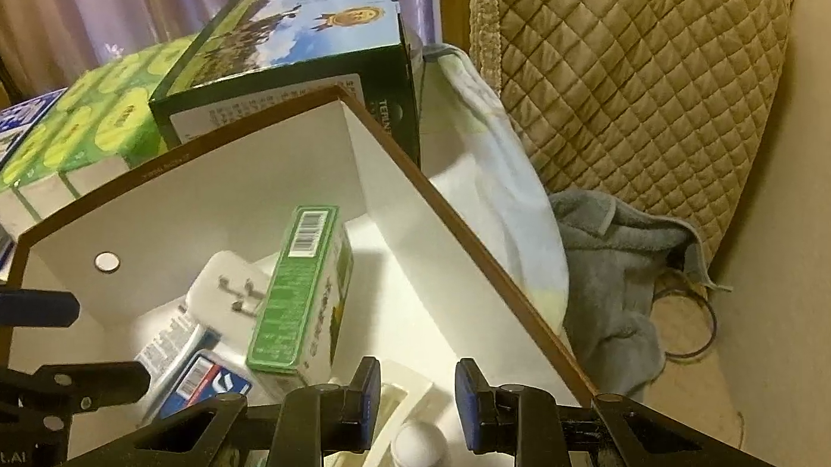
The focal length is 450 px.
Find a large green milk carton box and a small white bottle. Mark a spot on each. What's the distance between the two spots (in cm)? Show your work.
Large green milk carton box: at (294, 59), depth: about 28.0 cm
Small white bottle: at (419, 447), depth: about 18.4 cm
Difference across the image: about 23.9 cm
Depth difference = 28.0 - 18.4 = 9.6 cm
Total distance = sqrt(difference across the image^2 + depth difference^2) = sqrt(23.9^2 + 9.6^2) = 25.8 cm
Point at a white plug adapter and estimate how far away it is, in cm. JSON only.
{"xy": [228, 291], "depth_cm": 25.9}
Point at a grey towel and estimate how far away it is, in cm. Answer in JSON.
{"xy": [615, 279], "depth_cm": 54.3}
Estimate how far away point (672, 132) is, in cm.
47.5
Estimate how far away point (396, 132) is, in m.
0.326
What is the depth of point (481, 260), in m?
0.171
